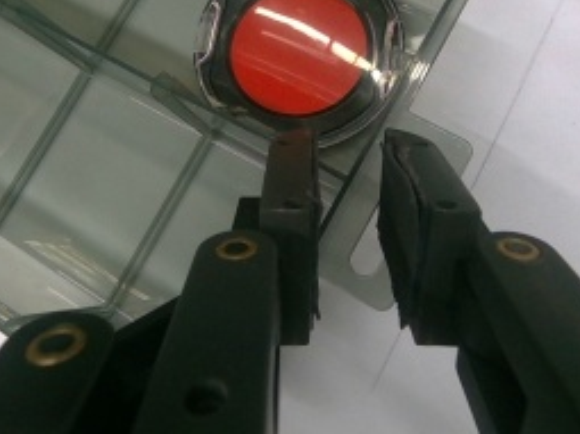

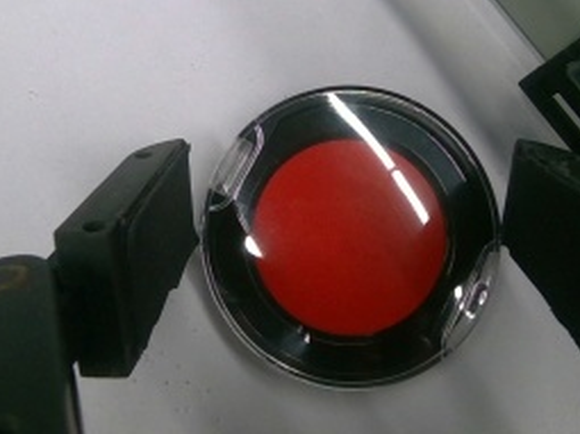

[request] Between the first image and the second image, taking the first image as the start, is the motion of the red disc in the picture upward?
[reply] No
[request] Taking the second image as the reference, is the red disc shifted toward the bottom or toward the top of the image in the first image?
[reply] Toward the top
